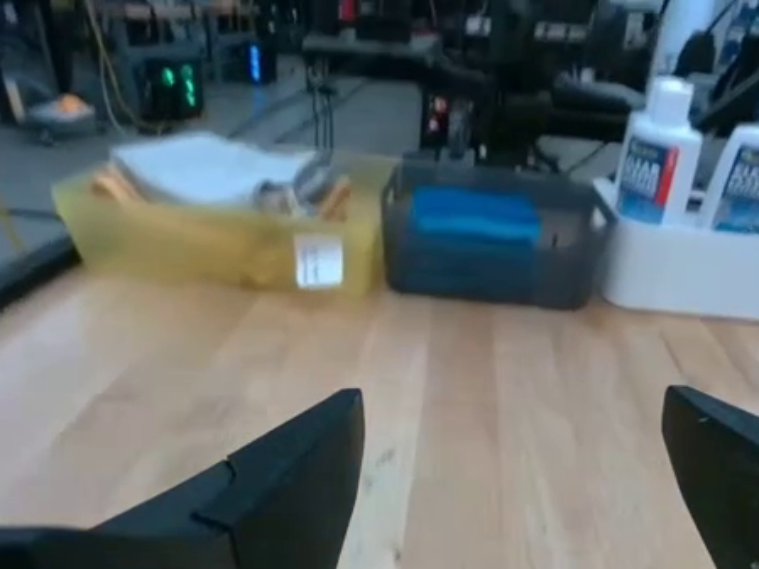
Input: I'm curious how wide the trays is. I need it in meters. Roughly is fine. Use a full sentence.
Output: To fit around the trays, the fingers should spread 0.18 metres.
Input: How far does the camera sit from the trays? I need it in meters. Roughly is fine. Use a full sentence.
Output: The camera sees the trays at a depth of 0.45 metres.
